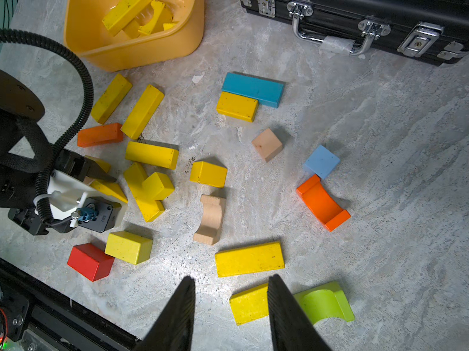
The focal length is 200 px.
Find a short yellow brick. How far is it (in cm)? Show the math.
Pixel: (207, 173)
Edge pixels: (191, 170), (225, 177)
Span in pixels = √((225 - 191)² + (177 - 170)²) = 35 px
True span ≈ 5.2 cm
Depth = focal length × true span / span in pixels = 200 × 5.2 / 35 = 29.7 cm
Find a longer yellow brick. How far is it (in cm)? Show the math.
Pixel: (254, 259)
Edge pixels: (216, 265), (282, 254)
Span in pixels = √((282 - 216)² + (265 - 254)²) = 67 px
True span ≈ 8.9 cm
Depth = focal length × true span / span in pixels = 200 × 8.9 / 67 = 26.6 cm
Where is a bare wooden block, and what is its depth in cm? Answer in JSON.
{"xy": [207, 235], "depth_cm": 26.9}
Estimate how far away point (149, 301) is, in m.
0.301
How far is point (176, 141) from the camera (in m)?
0.328
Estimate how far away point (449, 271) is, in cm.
22.4
